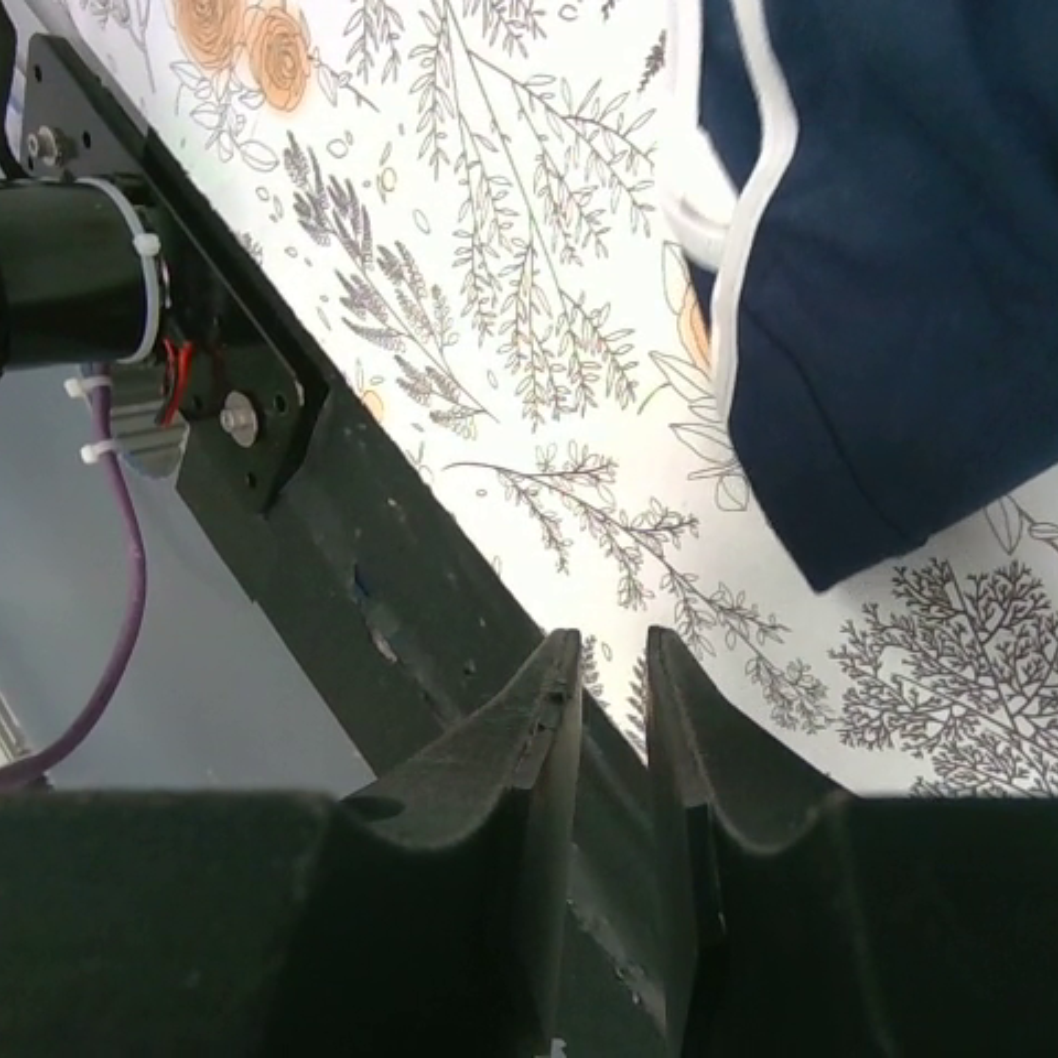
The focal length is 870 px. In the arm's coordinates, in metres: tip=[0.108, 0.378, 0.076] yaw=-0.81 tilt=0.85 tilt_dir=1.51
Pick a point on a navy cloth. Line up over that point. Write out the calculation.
Navy cloth: at (1043, 199)
Where the gripper would land: (780, 563)
Gap right in the picture ≈ 0.051 m
Gap up in the picture ≈ 0.073 m
Picture right, in the arm's axes = (cos(yaw), sin(yaw)) = (cos(-0.81), sin(-0.81)) = (0.689, -0.724)
Picture up, in the arm's axes = (-sin(yaw), cos(yaw)) = (0.724, 0.689)
Move = gap right × picture right + gap up × picture up = 0.051 × (0.689, -0.724) + 0.073 × (0.724, 0.689) = (0.088, 0.013) m
Target = tip + move = (0.108, 0.378) + (0.088, 0.013) = (0.196, 0.391) m
Distance to move = √(0.088² + 0.013²) = 0.089 m
Lined up before the move (within 0.02 m)? 0.089 ≥ 0.02, so no
